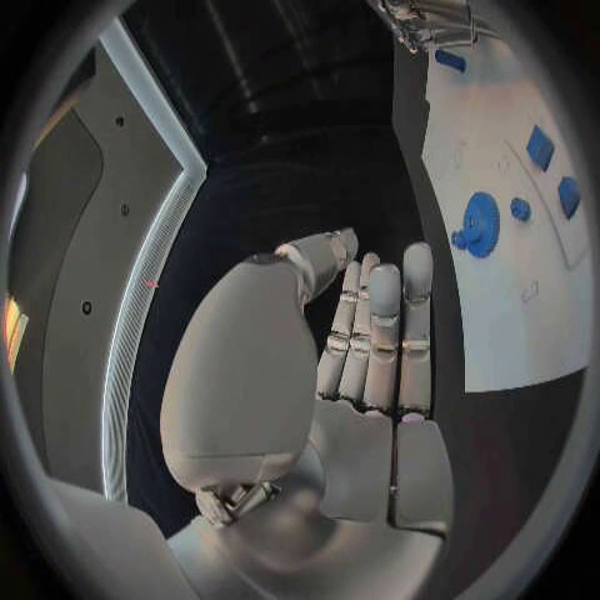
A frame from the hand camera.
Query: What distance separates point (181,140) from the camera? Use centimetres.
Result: 101.8 centimetres.
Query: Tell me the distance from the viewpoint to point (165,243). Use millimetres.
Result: 1036 millimetres.
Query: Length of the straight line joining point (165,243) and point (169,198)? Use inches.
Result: 12.3 inches.
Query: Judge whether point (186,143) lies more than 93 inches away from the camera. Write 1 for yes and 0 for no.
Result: 0
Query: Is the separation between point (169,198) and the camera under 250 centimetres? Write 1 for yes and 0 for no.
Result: 1
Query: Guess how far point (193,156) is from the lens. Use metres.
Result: 1.143 metres.
